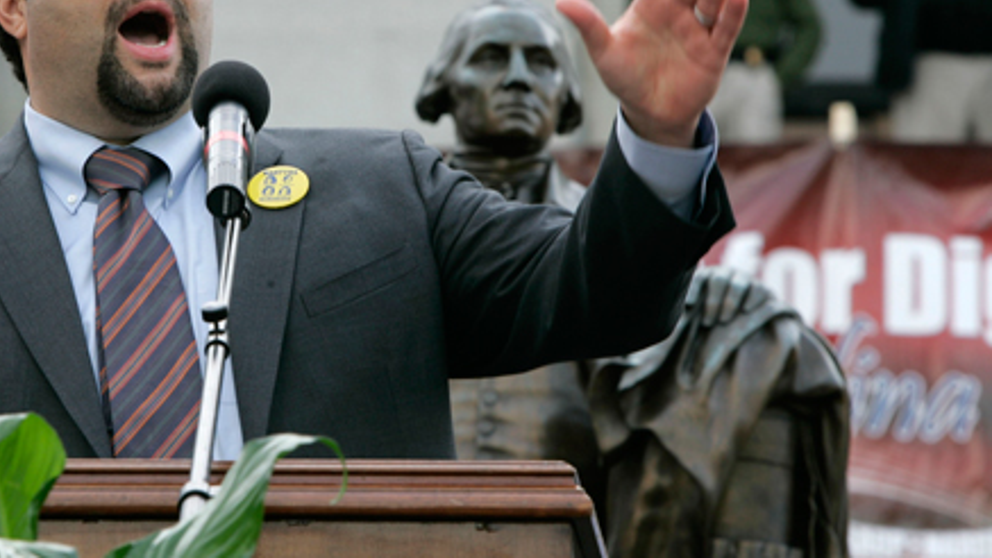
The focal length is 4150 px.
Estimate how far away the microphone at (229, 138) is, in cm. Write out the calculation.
Opposite edges: (230, 59), (230, 219)
True size across the line of sight: about 20.3 cm
Apparent size = 219 - 59 = 160 px
Depth = focal length * true size / apparent size = 4150 * 20.3 / 160 = 526.5 cm
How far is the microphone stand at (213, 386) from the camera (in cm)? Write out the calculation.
Opposite edges: (231, 217), (193, 517)
True size across the line of sight: about 31.6 cm
Apparent size = sqrt((231 - 193)^2 + (517 - 217)^2) = 302 px
Depth = focal length * true size / apparent size = 4150 * 31.6 / 302 = 434.2 cm
